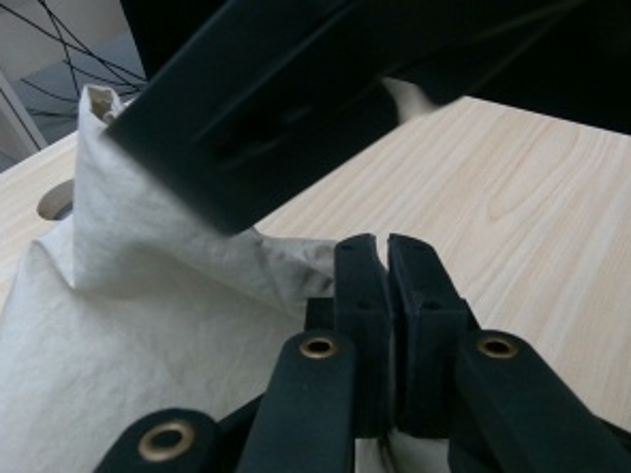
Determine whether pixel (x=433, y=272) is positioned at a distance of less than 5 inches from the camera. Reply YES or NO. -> YES.
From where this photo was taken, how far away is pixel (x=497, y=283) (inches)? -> Pixel (x=497, y=283) sits about 9.5 inches away.
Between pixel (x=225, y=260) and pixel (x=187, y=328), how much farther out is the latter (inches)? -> Estimated 1.0 inches.
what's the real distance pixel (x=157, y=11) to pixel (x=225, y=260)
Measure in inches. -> Straight line: 54.3 inches.
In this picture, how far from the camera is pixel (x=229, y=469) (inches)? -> It's about 2.5 inches away.
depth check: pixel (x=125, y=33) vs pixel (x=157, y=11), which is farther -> Pixel (x=125, y=33) is more distant.
